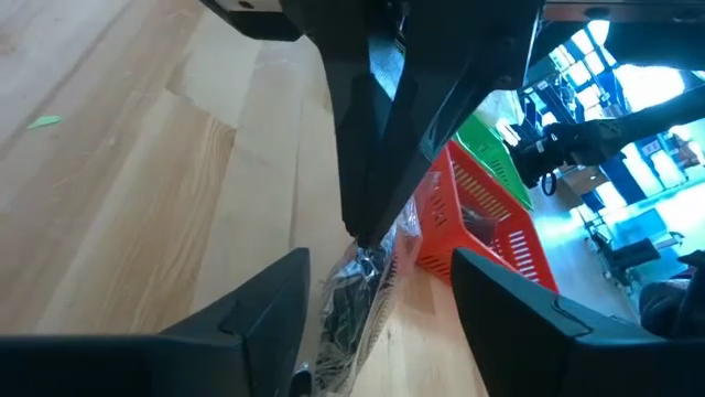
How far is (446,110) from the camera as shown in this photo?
0.11 m

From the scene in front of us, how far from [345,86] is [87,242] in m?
0.11

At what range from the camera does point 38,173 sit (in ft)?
0.42

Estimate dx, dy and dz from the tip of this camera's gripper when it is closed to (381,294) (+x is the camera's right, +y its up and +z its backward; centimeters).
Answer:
(-0.2, -1.0, -0.2)

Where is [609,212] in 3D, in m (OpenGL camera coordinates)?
(2.778, -0.111, -3.852)

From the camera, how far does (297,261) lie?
92mm

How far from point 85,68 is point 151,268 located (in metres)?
0.10

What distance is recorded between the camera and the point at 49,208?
126mm

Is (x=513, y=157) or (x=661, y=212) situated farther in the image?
(x=661, y=212)

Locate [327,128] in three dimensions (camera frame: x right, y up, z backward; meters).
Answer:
(-0.022, 0.059, -0.288)

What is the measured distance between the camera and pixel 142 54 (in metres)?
0.19

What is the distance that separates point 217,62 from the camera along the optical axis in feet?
0.76

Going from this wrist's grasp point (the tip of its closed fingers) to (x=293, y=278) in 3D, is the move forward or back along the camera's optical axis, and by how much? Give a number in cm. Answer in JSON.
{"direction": "back", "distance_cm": 2.7}

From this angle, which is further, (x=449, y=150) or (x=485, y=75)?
(x=449, y=150)

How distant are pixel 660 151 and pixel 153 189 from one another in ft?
16.11

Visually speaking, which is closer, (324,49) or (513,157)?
(324,49)

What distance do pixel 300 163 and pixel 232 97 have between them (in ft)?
0.19

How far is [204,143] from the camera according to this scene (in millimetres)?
191

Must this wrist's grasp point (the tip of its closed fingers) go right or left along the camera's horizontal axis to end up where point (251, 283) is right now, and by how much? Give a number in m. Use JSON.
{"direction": "left", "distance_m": 0.033}

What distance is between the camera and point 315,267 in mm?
204

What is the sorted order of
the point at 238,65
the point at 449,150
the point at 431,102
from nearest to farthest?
the point at 431,102 < the point at 238,65 < the point at 449,150

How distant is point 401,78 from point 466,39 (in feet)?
0.06

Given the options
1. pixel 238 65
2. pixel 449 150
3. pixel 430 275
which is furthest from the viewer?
pixel 449 150

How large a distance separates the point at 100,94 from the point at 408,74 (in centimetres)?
14.7

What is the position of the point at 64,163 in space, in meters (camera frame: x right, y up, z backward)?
(-0.113, 0.015, -0.137)

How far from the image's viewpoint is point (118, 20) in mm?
191

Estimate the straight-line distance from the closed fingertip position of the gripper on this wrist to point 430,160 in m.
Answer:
0.04
